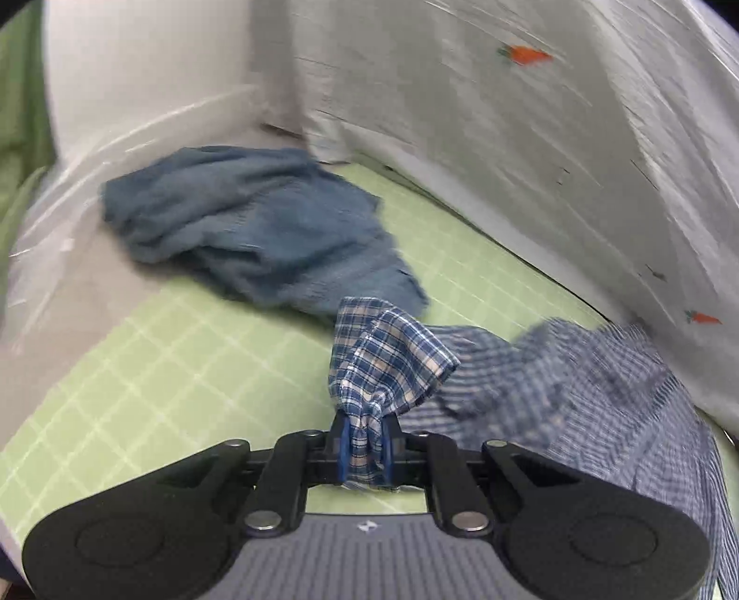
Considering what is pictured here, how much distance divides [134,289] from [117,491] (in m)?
0.31

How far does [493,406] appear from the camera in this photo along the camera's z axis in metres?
0.28

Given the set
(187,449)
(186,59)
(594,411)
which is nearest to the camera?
(187,449)

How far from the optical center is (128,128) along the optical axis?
36.1cm

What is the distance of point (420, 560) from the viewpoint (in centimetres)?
4.5

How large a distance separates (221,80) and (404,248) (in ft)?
1.50

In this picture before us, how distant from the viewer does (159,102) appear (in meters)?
0.40

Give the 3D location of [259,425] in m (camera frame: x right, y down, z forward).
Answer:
(-0.089, 0.099, 0.252)

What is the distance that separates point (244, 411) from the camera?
255 mm

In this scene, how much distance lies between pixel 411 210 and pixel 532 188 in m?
0.19

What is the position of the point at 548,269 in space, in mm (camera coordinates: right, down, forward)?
(299, -55, 522)

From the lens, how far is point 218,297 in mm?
319

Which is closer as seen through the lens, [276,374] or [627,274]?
[276,374]

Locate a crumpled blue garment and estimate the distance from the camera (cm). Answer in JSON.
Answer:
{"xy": [253, 224], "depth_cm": 32.1}

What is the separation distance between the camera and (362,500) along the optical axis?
235mm

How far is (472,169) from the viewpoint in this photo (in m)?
0.50

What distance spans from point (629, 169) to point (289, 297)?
0.46 meters

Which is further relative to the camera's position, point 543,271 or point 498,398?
point 543,271
